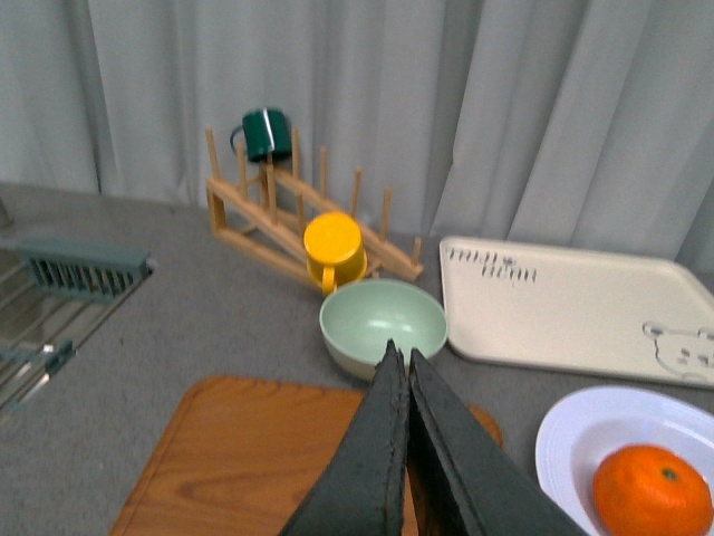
The range from the camera to the plate at [575, 429] is 0.406 metres.
Of point [61, 462] and point [116, 161], the more remote from the camera is point [116, 161].
In this image, the depth of point [579, 118] is roughly 0.612 metres.
Point [316, 375] and the plate at [575, 429] are 0.256 metres apart.
Subtracting the depth of point [509, 17] from that of point [576, 247] gives 0.169 metres.
Along the camera's viewing axis, point [566, 99] is 0.599 metres out.
Looking through the camera, point [316, 375] is about 0.477 metres away.
